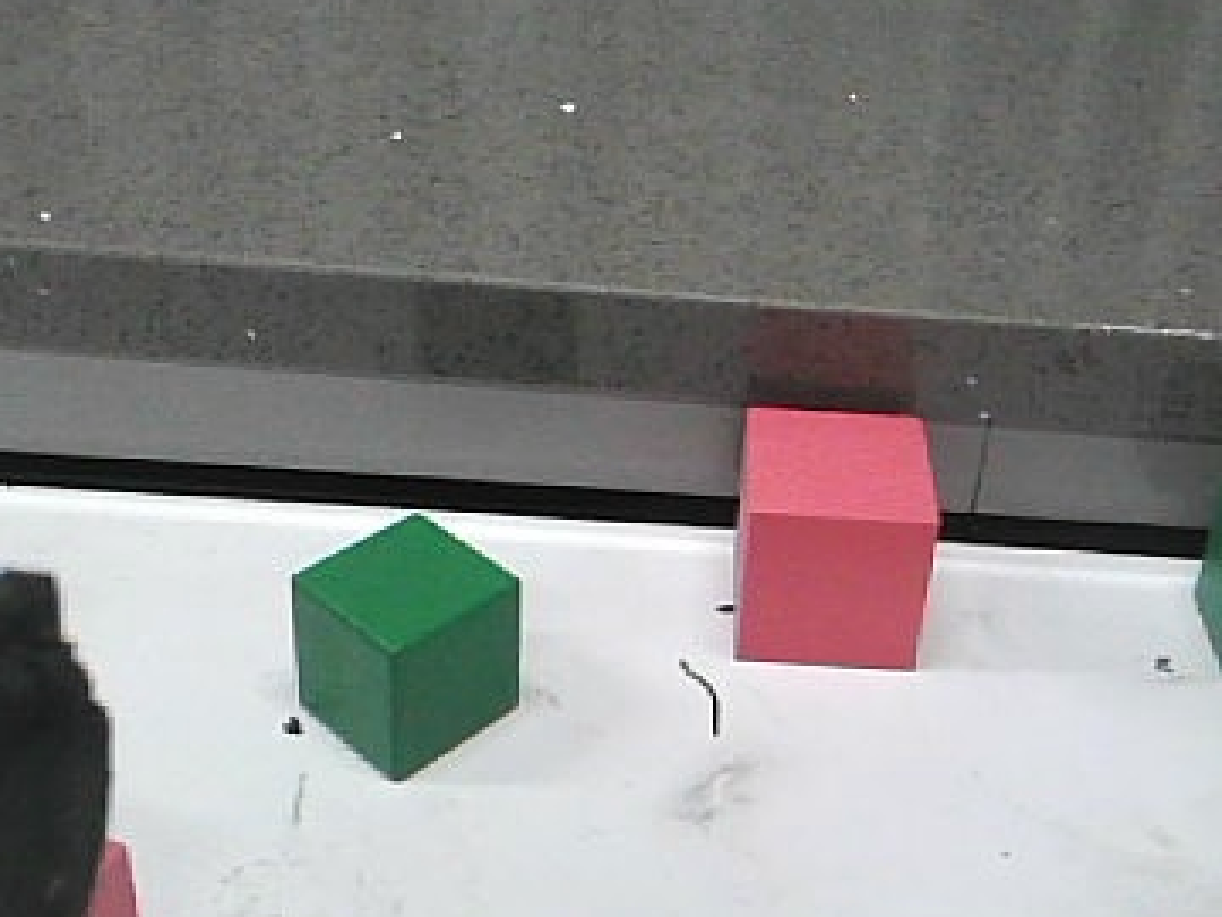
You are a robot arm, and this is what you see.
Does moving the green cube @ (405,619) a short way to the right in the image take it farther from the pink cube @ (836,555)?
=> No.
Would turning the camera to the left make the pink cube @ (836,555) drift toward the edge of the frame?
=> Yes.
